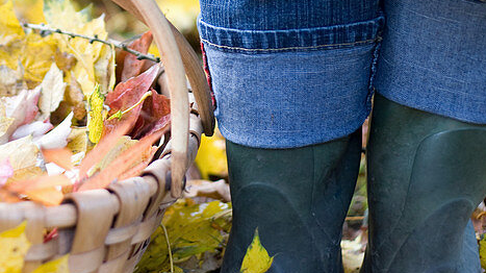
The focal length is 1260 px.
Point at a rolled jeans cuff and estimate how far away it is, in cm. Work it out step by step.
Pixel: (291, 81)
Opposite edges: (211, 89), (372, 75)
Size in pixels = sqrt((372 - 211)^2 + (89 - 75)^2) = 162 px
Physical size: about 16.4 cm
Depth = focal length * physical size / size in pixels = 1260 * 16.4 / 162 = 127.6 cm
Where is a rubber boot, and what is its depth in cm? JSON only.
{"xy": [292, 224], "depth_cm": 131.1}
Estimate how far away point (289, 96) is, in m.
1.277
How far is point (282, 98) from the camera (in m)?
1.277
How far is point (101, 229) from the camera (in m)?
1.159
